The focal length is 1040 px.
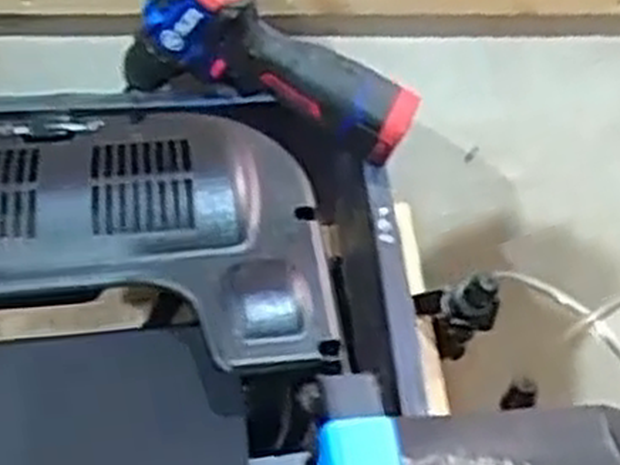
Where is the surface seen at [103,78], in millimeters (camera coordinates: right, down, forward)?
(-172, -128, 873)

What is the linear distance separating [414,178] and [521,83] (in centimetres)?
13.3

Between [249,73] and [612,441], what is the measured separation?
0.392 m

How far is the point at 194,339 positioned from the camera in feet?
1.564

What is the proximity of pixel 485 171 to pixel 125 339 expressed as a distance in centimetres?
57.4

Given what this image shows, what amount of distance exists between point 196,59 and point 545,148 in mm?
380

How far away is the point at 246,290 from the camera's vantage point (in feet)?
1.511

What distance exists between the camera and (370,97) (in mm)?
721

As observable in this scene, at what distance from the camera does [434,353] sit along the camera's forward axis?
0.818 metres

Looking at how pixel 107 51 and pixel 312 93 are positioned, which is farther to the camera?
pixel 107 51

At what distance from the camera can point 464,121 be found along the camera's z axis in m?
0.928

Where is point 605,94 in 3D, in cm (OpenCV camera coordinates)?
(27.1, -12.7, 94.1)

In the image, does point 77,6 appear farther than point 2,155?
Yes

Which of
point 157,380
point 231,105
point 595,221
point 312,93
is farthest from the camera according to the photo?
point 595,221

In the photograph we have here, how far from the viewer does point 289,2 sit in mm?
793

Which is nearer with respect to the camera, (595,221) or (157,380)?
(157,380)

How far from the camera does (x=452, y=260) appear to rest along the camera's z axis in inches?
40.93

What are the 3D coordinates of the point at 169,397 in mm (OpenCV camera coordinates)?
(-65, 77, 487)

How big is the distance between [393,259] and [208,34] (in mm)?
203

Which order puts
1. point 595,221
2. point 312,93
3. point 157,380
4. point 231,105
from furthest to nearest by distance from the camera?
1. point 595,221
2. point 231,105
3. point 312,93
4. point 157,380

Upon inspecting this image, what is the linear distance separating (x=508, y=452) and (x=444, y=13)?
448 millimetres

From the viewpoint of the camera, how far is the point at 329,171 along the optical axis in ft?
2.936

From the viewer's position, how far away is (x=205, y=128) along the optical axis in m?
0.516
